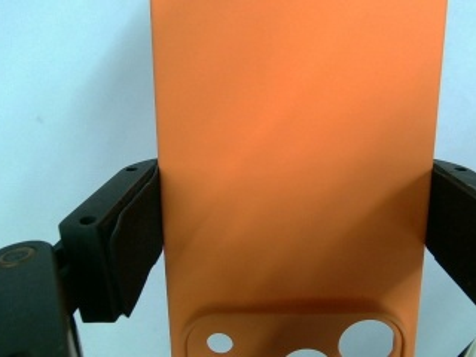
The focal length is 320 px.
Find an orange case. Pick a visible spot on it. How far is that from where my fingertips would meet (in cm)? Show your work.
Where the fingertips would meet: at (301, 184), depth ≈ 11.2 cm
Orange case: at (296, 81), depth ≈ 7.8 cm
Ahead = object depth − fingertip depth = 7.8 − 11.2 = -3.4 cm
Right of the fingertips ≈ -0.4 cm
Down from the fingertips ≈ -2.6 cm
Distance = √(ahead² + right² + down²) = √((-3.4)² + (-0.4)² + (-2.6)²) = 4.3 cm
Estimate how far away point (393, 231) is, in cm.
8.6
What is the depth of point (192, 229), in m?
0.085
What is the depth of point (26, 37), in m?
0.161
